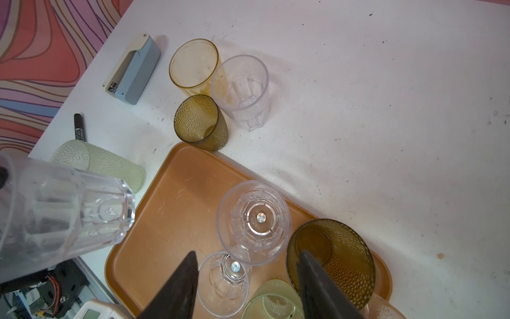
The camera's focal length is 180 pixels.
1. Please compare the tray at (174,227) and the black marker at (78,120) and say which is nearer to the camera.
The tray
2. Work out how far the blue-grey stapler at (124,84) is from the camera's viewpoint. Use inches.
~14.8 inches
